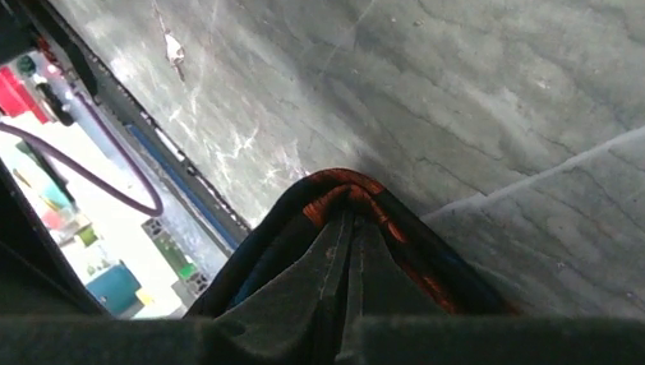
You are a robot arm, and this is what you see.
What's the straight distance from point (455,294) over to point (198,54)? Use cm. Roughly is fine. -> Estimated: 12 centimetres.
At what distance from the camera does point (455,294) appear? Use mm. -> The depth is 128 millimetres.
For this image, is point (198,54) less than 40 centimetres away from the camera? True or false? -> True
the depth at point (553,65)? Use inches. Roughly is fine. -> It's 3 inches away.
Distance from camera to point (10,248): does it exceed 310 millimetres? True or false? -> False
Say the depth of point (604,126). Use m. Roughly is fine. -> That's 0.07 metres.
